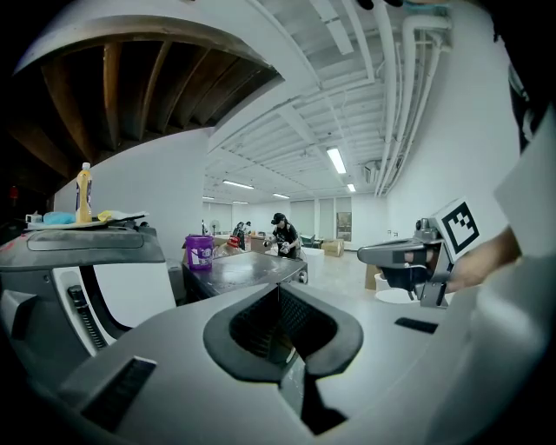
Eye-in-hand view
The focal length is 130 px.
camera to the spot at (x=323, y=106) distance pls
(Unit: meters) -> 1.36 meters.
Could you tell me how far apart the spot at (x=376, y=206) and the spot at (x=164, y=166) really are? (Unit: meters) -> 5.98 meters.
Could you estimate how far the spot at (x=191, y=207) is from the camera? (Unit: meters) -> 1.53 meters.
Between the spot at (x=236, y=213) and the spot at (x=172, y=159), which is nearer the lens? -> The spot at (x=172, y=159).
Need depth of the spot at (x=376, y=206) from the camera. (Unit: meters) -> 4.32 meters.
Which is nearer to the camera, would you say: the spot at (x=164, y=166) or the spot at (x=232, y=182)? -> The spot at (x=164, y=166).
